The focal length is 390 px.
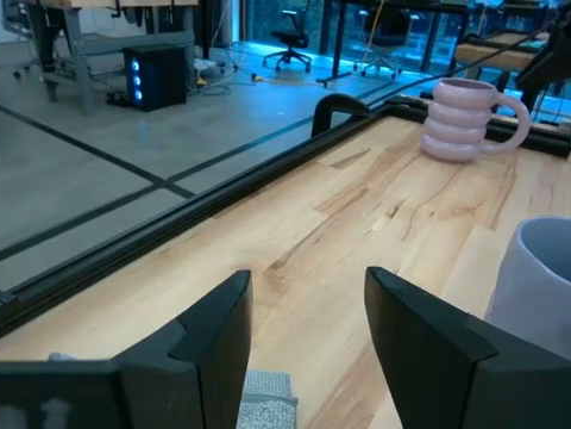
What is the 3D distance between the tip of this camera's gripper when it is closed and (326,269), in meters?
0.238

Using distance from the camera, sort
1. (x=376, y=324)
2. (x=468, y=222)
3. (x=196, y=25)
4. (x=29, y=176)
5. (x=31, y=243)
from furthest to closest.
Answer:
(x=196, y=25) → (x=29, y=176) → (x=31, y=243) → (x=468, y=222) → (x=376, y=324)

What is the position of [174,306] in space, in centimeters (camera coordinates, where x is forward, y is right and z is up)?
(29.0, -8.5, -7.0)

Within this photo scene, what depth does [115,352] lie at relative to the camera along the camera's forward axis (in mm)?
250

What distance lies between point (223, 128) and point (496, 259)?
9.395ft

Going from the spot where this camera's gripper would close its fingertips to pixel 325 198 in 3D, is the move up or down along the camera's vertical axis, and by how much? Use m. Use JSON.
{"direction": "up", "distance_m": 0.039}

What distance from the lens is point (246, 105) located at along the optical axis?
11.817ft

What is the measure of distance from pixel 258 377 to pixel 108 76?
3.838m

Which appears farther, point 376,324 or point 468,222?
point 468,222

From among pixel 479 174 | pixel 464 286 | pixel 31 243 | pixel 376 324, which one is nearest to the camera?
pixel 376 324

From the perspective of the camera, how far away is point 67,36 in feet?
9.296

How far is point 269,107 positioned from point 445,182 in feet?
10.549

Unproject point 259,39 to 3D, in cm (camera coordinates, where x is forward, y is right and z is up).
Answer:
(527.7, -35.3, 239.0)

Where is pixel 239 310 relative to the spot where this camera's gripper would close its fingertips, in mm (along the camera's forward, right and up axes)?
(-29, -16, 0)

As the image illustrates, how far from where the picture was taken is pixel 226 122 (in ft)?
10.419

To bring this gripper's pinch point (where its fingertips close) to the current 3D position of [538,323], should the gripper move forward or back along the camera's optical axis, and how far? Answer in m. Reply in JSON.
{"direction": "forward", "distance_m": 0.099}

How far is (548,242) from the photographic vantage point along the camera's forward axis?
250 mm

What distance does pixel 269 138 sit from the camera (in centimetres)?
292.2

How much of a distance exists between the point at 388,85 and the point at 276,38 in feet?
5.051

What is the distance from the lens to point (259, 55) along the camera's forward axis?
5.198 m

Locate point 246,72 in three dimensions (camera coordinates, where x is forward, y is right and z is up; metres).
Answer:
(4.625, -0.467, 1.709)

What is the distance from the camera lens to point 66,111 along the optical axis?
10.334 ft

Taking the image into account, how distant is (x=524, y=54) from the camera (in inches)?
67.51

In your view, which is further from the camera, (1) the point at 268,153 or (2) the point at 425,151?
(1) the point at 268,153

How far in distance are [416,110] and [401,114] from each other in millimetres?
31

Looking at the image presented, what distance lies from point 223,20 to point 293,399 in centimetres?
568.5

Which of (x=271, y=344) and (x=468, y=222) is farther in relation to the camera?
(x=468, y=222)
